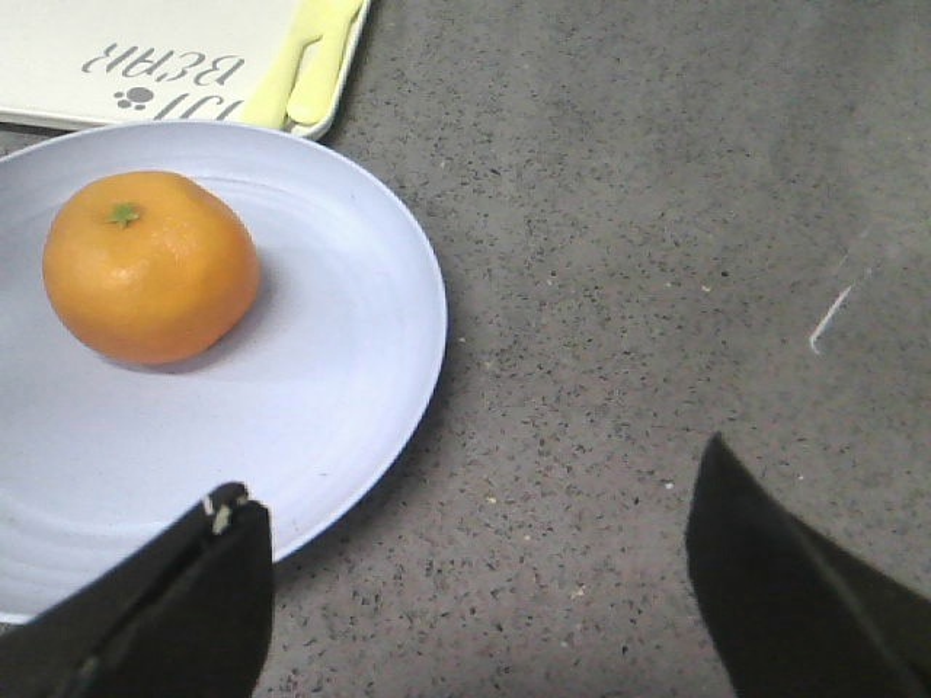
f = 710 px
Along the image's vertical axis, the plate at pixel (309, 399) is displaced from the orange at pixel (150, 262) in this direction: down.
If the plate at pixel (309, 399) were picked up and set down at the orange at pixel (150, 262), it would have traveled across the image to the left.
